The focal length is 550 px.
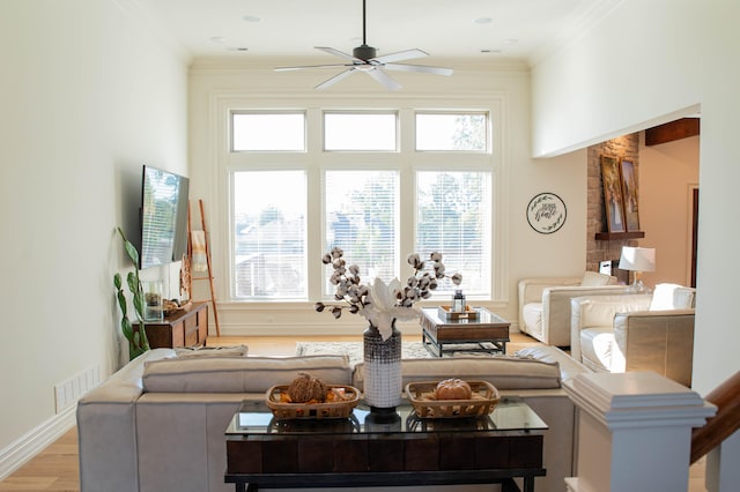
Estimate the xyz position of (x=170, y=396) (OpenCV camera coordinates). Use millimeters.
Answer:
(-830, 628, 2291)

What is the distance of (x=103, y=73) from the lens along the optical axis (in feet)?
14.7

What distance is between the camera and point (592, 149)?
7371 mm

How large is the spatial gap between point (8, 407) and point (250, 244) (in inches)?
160

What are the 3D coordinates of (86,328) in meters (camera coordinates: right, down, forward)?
(-2.14, 0.62, 4.15)

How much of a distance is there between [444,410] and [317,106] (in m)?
5.59

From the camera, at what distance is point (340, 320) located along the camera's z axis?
7.16 m

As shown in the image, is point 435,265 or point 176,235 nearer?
point 435,265

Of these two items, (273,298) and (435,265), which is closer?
(435,265)

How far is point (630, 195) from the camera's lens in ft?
25.8

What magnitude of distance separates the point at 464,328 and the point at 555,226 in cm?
285

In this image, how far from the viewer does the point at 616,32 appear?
191 inches

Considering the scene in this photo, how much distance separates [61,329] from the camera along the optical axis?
150 inches

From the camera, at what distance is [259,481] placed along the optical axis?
6.18 ft

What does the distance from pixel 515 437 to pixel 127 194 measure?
417 cm

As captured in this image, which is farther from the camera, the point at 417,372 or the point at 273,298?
the point at 273,298

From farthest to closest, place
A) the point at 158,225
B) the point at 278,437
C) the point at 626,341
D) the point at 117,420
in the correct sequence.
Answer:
the point at 158,225 → the point at 626,341 → the point at 117,420 → the point at 278,437

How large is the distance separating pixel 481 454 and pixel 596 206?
6216 mm

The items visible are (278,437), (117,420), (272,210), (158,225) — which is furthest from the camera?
(272,210)

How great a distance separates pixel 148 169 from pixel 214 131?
2.18 metres

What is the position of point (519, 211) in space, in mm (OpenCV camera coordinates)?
(1966, -448, 7227)

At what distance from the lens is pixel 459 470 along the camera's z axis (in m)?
1.92

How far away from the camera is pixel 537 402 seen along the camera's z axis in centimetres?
231
